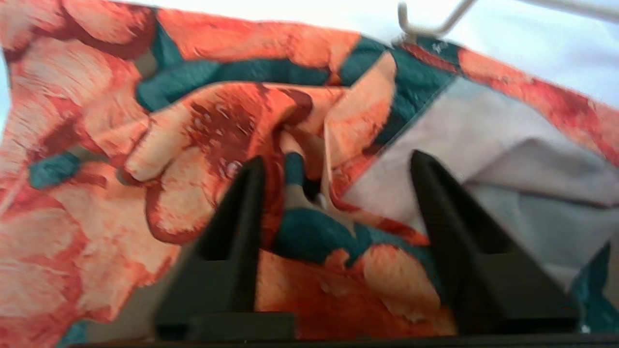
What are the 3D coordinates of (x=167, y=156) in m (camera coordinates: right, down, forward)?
(-0.060, -0.009, 0.133)

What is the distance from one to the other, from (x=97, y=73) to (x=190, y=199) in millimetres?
90

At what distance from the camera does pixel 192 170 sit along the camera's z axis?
133 mm

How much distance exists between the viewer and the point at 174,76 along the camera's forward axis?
151 millimetres

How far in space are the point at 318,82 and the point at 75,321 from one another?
141 mm

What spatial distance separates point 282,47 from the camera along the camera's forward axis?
145mm

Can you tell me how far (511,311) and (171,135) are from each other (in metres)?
0.130

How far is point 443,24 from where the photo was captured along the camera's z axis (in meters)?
0.161

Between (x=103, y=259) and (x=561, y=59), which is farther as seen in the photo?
(x=561, y=59)

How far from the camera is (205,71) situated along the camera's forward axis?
0.149 metres

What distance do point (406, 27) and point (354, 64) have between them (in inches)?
1.74

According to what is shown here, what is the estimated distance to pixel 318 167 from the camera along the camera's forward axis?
5.30 inches

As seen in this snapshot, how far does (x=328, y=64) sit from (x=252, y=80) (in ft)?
0.118

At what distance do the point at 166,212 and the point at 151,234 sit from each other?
0.011 m

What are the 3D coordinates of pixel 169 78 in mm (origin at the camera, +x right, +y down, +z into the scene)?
(-68, -49, 151)

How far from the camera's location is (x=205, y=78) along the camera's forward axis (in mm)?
147

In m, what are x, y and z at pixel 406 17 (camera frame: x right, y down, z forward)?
(0.051, -0.084, 0.162)

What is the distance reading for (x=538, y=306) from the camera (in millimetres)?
68

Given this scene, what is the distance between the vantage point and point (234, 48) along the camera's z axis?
151 mm

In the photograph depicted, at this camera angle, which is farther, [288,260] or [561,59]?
[561,59]
